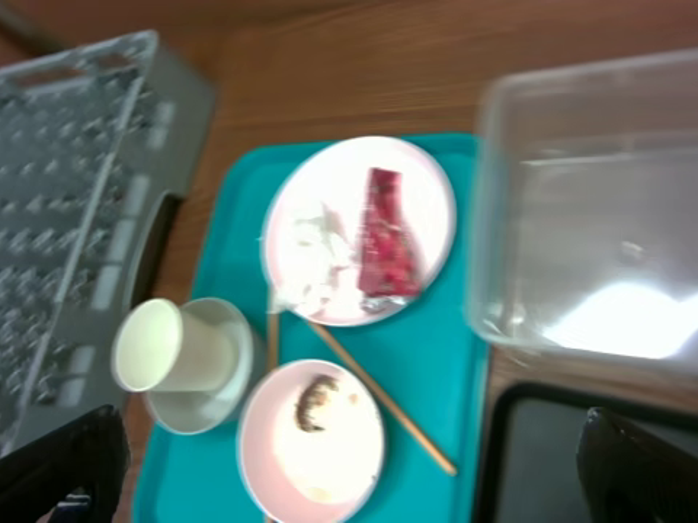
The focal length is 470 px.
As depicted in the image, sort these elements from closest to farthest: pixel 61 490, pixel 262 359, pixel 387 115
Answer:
pixel 61 490 → pixel 262 359 → pixel 387 115

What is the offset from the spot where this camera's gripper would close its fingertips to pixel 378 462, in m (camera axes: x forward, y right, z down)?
(0.259, 0.022, 0.117)

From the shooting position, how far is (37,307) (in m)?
0.58

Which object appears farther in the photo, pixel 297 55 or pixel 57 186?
pixel 57 186

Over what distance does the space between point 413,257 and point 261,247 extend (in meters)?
0.17

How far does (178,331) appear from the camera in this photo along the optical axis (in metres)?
0.38

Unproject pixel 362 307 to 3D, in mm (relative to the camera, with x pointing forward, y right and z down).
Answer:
(407, 12, 39)

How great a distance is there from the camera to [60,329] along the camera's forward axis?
0.44 metres

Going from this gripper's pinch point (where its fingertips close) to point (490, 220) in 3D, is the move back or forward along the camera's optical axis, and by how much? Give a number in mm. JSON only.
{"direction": "forward", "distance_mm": 214}

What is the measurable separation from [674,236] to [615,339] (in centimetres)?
8.7

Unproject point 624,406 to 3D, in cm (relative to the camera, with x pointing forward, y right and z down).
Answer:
(31.4, 18.5, 9.7)

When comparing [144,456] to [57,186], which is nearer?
[144,456]

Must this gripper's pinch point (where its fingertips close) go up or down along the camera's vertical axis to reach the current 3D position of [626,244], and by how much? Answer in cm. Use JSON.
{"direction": "up", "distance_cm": 4.7}

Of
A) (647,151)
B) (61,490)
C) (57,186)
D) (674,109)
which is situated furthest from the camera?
(57,186)

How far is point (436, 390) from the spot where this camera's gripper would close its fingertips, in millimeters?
294

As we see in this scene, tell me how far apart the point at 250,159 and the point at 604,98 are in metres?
0.35

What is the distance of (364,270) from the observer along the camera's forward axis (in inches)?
16.04

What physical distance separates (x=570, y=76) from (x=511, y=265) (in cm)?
14.4

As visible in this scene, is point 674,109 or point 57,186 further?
point 57,186

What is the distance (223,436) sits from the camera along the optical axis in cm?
43.8

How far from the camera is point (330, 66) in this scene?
1.785ft

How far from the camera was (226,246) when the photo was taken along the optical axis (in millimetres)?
513

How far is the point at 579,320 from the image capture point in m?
0.34

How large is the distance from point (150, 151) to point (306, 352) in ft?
0.96

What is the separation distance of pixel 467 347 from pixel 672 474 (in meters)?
0.31

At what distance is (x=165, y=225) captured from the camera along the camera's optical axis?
0.55 metres

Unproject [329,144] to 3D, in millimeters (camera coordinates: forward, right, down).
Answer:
(488, -20, -121)
